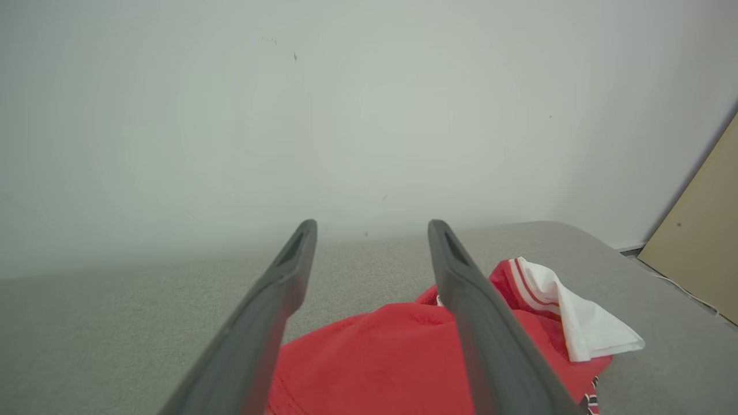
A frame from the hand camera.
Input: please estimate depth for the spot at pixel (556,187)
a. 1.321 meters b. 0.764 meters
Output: b.
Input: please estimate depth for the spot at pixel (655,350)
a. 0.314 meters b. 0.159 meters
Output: a.
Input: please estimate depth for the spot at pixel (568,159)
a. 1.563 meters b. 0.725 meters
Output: b.
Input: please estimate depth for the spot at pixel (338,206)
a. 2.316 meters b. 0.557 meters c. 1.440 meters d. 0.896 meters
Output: b.
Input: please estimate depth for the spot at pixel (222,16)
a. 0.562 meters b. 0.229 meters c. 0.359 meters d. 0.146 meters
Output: c.
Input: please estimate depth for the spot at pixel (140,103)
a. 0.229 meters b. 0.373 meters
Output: b.
